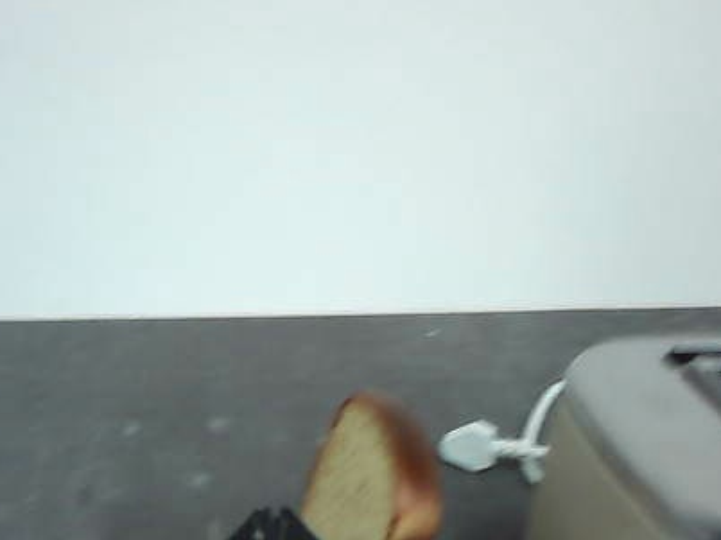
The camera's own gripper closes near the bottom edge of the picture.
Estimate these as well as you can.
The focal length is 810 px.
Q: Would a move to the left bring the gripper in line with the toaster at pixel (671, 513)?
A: No
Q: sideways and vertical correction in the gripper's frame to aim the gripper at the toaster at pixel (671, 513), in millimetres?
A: Right by 121 millimetres, then down by 56 millimetres
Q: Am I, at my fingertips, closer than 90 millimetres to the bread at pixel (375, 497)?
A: No
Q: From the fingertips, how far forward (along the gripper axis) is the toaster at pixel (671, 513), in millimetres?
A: 102 millimetres
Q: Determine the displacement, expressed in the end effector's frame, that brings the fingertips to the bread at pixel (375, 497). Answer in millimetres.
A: Right by 44 millimetres, then down by 100 millimetres, then forward by 190 millimetres
